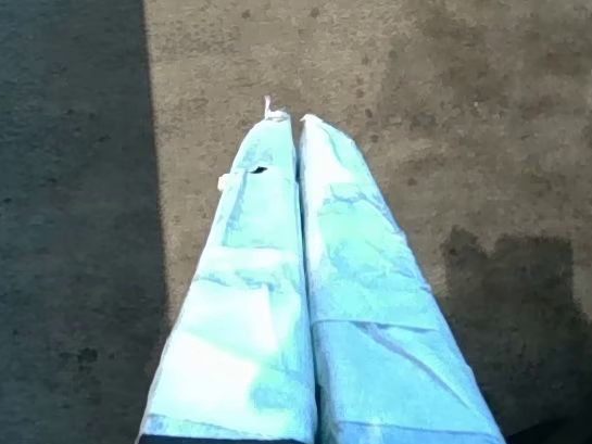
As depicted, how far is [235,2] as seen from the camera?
0.54 metres

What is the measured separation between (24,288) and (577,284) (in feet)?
1.45

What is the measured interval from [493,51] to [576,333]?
9.20 inches

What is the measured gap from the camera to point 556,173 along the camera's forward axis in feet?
1.89

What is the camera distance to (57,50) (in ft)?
1.76

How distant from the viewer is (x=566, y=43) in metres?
0.56

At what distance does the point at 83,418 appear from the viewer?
0.57 meters

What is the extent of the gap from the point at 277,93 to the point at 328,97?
0.04 metres

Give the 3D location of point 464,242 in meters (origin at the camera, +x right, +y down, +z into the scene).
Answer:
(0.131, 0.015, 0.576)

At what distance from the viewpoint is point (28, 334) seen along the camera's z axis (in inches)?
21.87

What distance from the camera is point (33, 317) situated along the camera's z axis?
554mm

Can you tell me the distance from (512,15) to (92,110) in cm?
33.7

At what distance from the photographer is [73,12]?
0.53 meters

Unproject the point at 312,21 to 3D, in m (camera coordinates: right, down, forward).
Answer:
(0.012, -0.158, 0.548)

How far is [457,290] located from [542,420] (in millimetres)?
125

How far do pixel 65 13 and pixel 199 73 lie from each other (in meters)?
0.12

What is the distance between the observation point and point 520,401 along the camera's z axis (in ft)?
1.95

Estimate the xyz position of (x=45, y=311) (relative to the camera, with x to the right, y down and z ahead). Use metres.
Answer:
(-0.202, 0.072, 0.555)
